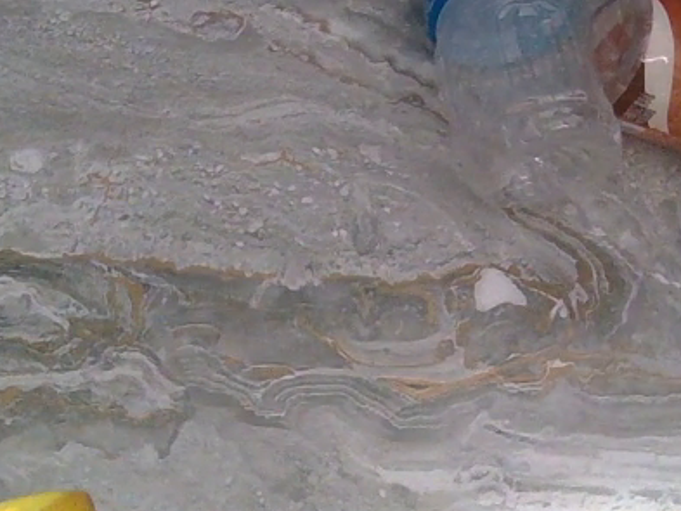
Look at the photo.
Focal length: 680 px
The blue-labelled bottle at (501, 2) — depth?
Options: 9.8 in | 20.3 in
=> 9.8 in
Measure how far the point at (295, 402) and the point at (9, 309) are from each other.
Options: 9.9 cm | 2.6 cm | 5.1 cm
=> 9.9 cm
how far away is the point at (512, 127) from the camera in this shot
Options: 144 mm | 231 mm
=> 231 mm
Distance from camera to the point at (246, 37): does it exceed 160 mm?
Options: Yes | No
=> Yes
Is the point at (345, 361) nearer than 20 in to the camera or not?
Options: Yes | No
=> Yes
